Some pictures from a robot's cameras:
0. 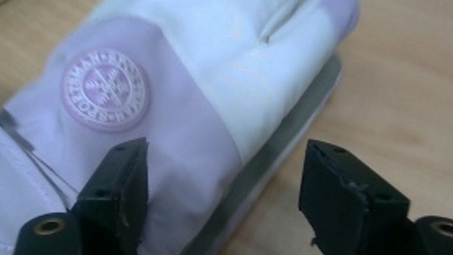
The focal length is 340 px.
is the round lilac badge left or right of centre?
left

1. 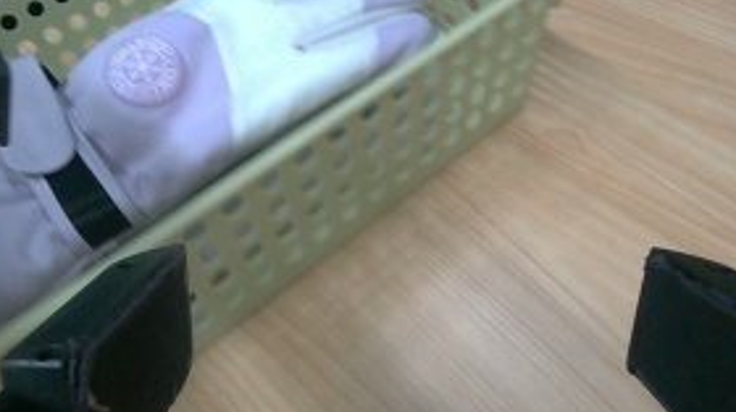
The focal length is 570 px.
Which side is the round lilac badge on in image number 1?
left

